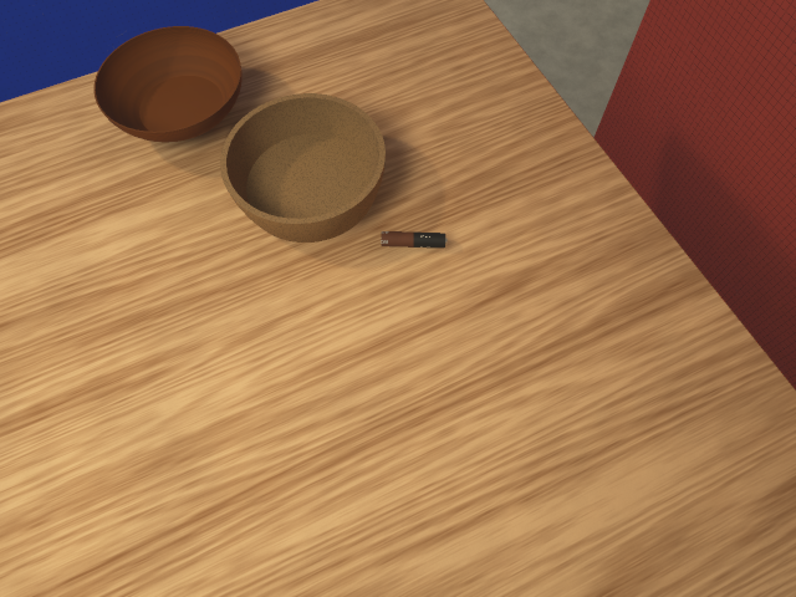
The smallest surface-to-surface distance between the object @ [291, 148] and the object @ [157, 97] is 1.7 centimetres.
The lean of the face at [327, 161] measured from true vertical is 90 deg.
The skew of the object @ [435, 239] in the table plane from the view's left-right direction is 3 deg.
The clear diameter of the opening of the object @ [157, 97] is 10.4 centimetres.
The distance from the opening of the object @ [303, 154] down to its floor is 3.1 centimetres.
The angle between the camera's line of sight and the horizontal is 64 deg.
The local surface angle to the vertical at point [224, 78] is 48 deg.
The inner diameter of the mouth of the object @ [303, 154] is 10.4 centimetres.
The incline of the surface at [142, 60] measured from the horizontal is 55 deg.
